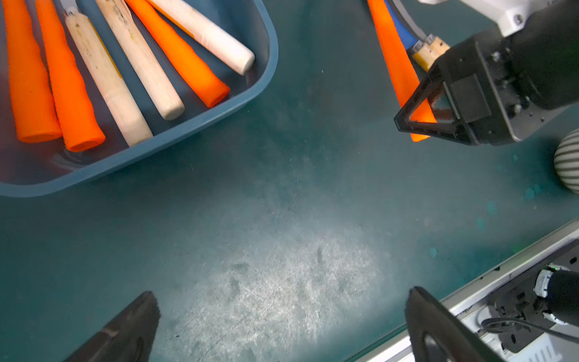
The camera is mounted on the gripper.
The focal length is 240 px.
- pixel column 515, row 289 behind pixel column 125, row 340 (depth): 0.272 metres
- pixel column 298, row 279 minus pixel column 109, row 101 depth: 0.061 metres
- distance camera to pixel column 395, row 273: 0.305 metres
